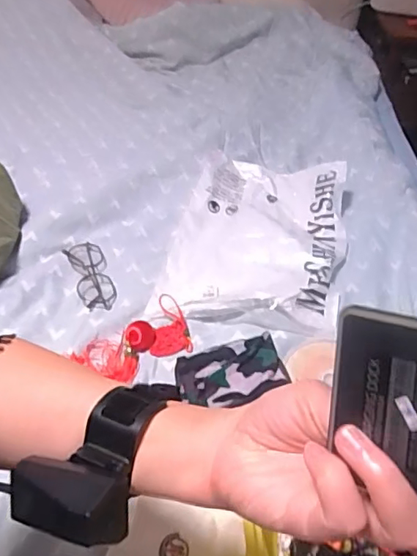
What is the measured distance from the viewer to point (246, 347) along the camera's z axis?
0.65 metres

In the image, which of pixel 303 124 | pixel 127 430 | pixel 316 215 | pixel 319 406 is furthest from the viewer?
pixel 303 124

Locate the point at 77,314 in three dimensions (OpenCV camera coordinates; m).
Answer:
(-0.182, 0.050, 0.756)

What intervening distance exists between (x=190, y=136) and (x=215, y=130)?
5.4 centimetres

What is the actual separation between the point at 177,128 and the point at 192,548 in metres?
0.87

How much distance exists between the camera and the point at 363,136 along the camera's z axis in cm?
106.1

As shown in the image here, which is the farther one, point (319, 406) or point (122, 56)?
point (122, 56)

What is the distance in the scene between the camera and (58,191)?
0.96 meters

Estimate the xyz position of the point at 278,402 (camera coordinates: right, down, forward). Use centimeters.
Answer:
(3.6, 6.3, 26.5)

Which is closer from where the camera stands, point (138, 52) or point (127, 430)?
point (127, 430)

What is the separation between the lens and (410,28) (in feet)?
5.40

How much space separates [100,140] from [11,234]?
1.379 ft

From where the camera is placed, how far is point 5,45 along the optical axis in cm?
138.4

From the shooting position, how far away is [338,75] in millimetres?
1229

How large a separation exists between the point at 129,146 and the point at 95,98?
0.808 ft

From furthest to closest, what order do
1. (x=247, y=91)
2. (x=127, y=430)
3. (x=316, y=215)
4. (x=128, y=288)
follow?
(x=247, y=91) > (x=316, y=215) > (x=128, y=288) > (x=127, y=430)

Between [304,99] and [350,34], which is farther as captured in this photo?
[350,34]

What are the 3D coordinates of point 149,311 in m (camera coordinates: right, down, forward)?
(-0.081, 0.046, 0.742)

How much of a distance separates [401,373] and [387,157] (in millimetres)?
909

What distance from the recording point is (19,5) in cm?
141.7

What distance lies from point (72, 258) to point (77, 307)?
99mm

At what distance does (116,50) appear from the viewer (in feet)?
4.46

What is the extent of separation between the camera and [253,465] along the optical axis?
261mm
